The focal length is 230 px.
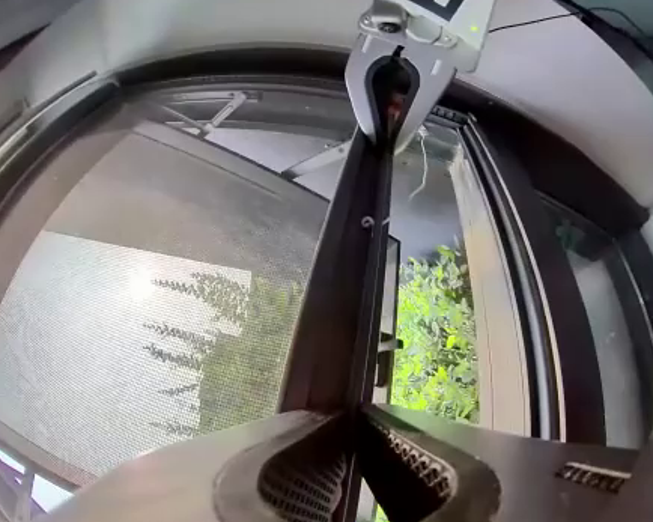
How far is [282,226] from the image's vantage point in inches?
20.98

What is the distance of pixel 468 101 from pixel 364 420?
0.49 m

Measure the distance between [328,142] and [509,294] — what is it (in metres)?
0.45

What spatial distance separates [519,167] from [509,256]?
0.631 feet

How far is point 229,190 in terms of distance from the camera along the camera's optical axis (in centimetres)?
51.2

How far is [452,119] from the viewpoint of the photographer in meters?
0.34

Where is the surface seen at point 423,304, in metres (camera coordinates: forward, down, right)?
(0.594, 0.120, 0.272)

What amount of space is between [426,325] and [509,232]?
42.8 centimetres

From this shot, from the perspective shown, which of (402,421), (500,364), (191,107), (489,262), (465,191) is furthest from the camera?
(191,107)

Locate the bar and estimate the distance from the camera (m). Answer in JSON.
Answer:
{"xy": [351, 297], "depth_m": 0.121}

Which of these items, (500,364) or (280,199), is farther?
(280,199)

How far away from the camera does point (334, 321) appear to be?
0.11m

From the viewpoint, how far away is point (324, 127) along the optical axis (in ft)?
1.45

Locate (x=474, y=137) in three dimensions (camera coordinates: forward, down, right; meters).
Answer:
(0.298, -0.203, 0.225)

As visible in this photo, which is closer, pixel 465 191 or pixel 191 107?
pixel 465 191

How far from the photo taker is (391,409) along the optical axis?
3.48 inches

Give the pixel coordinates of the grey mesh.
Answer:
(136,328)

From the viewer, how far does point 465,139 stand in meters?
0.32

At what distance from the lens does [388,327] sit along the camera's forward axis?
0.48m
